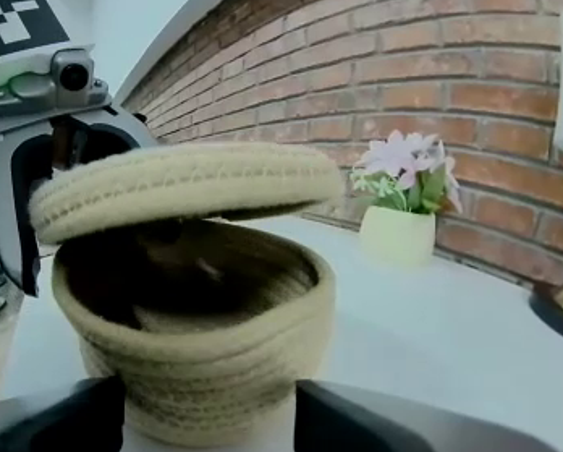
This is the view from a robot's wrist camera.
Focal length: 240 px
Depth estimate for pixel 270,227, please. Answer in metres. It's 0.567 m away.
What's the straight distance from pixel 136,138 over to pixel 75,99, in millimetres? About 49 mm apart.
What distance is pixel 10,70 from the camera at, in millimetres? Estimated at 75 mm.
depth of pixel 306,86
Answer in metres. Somewhere near 0.593 m.
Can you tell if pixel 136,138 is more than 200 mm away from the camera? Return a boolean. false
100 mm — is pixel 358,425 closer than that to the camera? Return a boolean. true
